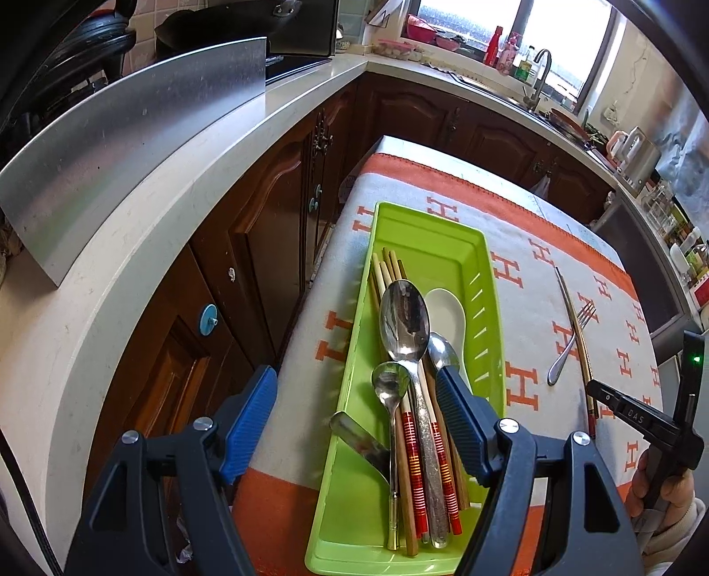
Q1. Would the spot at (370, 413) be more than 9 cm from the camera in this shot? Return a boolean.
A1. true

Q2. Which is farther from the spot the photo was taken from, the spot at (414, 322) or the spot at (520, 352)?
A2. the spot at (520, 352)

Q3. Tell me how far into the scene the spot at (385, 395) sits, measured from the camera.
A3. 18.0 cm

Q4. So how far is the spot at (408, 244) from the spot at (570, 404)?
A4. 26.2 cm

Q5. Which object, the spot at (500, 410) or the spot at (570, 404), has more distance to the camera?
A5. the spot at (570, 404)

Q6. How much distance separates the camera from the spot at (408, 244)?
A6. 28.4 cm

